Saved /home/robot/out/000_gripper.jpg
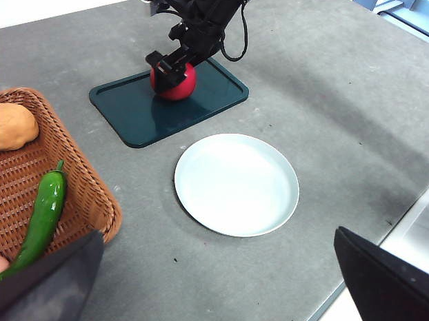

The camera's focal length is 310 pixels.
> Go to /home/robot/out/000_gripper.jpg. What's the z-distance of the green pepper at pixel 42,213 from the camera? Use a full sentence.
From the lens, the green pepper at pixel 42,213 is about 14.7in away.
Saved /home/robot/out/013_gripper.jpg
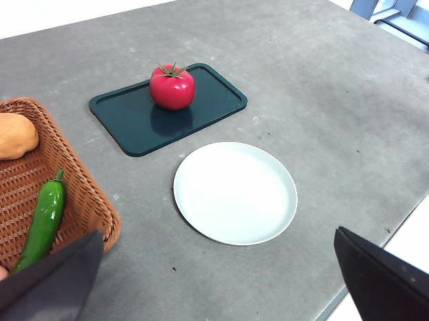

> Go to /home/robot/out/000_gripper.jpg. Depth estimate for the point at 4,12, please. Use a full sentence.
The picture puts the point at 4,12 at a depth of 25.6in.
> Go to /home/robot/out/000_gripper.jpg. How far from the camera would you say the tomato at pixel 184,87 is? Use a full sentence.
The distance between the lens and the tomato at pixel 184,87 is 21.7in.
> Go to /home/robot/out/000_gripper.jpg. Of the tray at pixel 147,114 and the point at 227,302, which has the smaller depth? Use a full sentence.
Measured from the camera, the closer of the tray at pixel 147,114 and the point at 227,302 is the point at 227,302.
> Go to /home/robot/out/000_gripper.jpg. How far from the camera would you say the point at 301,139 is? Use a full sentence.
The point at 301,139 has a depth from the camera of 22.1in.
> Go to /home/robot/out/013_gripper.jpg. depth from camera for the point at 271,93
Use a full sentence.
The distance between the lens and the point at 271,93 is 26.2in.
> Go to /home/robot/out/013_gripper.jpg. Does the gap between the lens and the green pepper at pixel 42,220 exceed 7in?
Yes.
